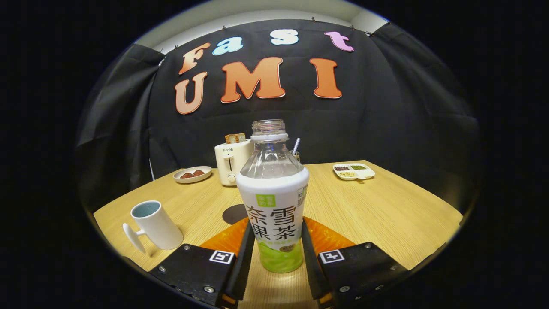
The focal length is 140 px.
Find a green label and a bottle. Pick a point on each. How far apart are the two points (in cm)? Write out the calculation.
Green label: pixel (266, 200), depth: about 8.7 cm
Bottle: pixel (273, 175), depth: about 8.8 cm
Gap in the image plane: about 1.9 cm
Depth gap = 8.8 - 8.7 = 0.1 cm
Straight-line distance = sqrt(gap in the image plane^2 + depth gap^2) = sqrt(1.9^2 + 0.1^2) = 1.9 cm
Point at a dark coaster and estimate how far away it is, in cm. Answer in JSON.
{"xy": [235, 213], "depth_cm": 26.9}
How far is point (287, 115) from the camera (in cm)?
60.0
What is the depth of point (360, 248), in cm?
6.2
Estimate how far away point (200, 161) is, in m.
0.704
